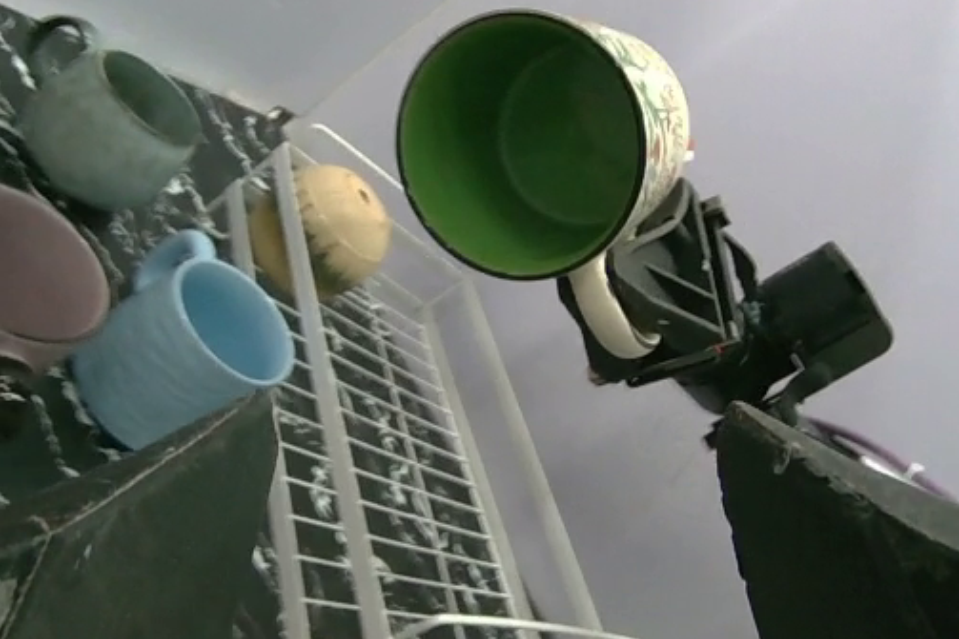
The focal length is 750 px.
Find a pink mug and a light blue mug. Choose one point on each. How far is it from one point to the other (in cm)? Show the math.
Pink mug: at (8, 290), depth ≈ 36.7 cm
Light blue mug: at (174, 346), depth ≈ 40.8 cm
Offset across the image ≈ 7.2 cm
Depth offset = 40.8 − 36.7 = 4.1 cm
Distance = √(offset across the image² + depth offset²) = √(7.2² + 4.1²) = 8.3 cm
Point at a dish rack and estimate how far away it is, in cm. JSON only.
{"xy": [407, 609], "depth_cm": 57.7}
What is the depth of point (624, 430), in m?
0.781
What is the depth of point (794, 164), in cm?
70.9
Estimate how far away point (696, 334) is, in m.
0.351
